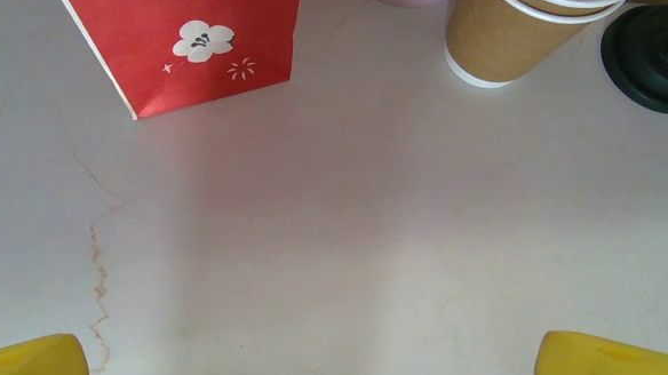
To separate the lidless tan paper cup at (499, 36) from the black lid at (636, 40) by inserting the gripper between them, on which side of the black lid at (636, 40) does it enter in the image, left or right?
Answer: left
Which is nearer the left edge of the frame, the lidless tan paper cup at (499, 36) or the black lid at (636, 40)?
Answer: the lidless tan paper cup
